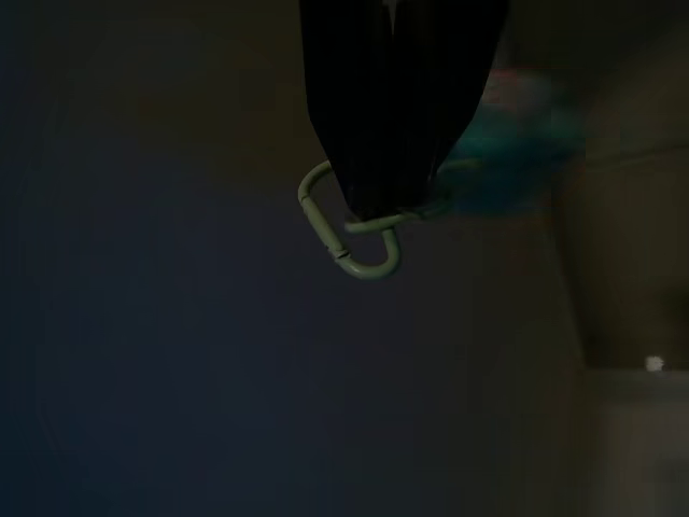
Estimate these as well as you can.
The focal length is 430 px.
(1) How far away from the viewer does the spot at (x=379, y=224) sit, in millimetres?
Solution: ~92 mm
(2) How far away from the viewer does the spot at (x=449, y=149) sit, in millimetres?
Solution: ~76 mm
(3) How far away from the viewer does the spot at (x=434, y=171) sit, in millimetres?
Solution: ~78 mm
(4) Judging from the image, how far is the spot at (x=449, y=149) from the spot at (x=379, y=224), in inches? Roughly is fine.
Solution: ~1 in
